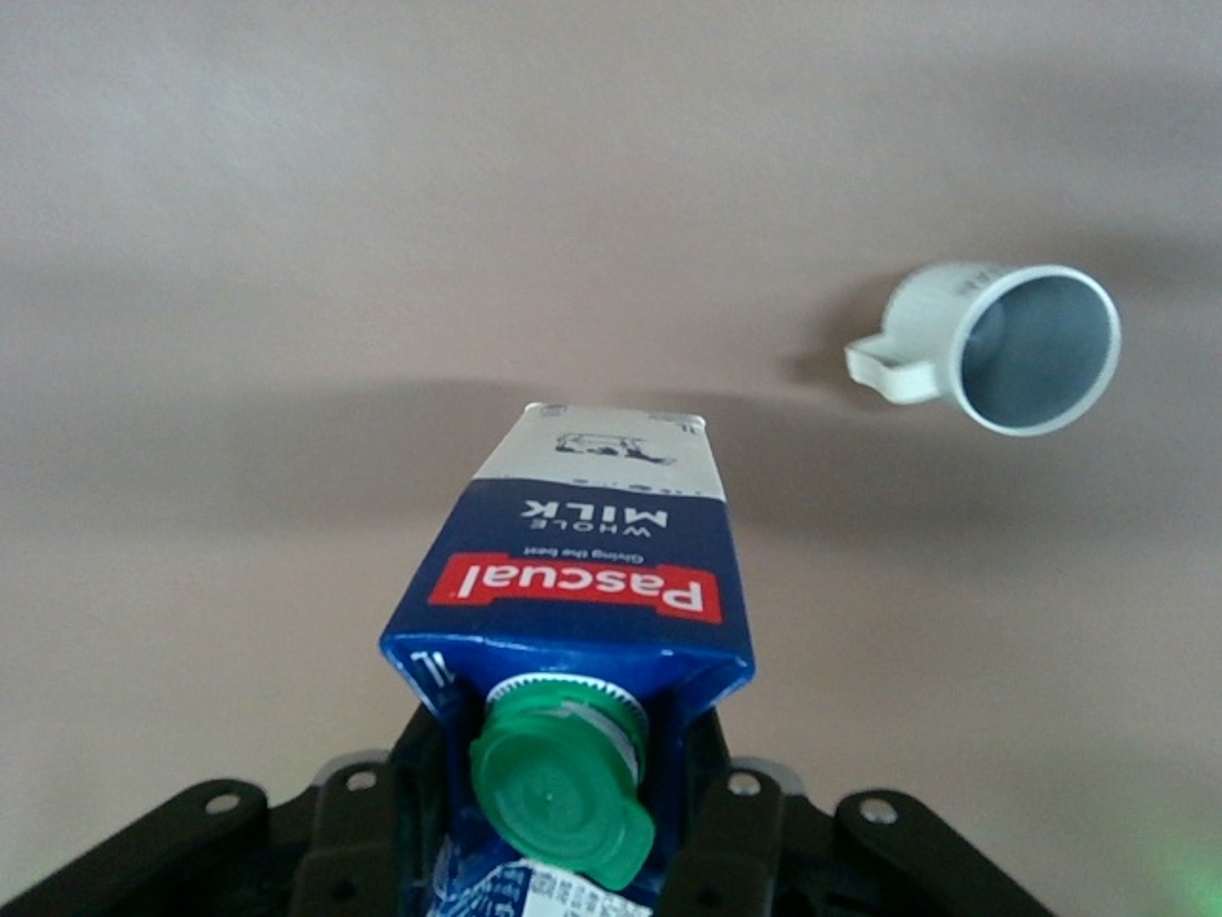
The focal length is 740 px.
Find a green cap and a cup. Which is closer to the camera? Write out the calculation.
Green cap: pixel (558, 753), depth ≈ 12.1 cm
Cup: pixel (1016, 344), depth ≈ 42.7 cm
Depths: 12.1 < 42.7
Answer: green cap
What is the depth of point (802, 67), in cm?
39.5
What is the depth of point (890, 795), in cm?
10.9
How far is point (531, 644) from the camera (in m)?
0.12
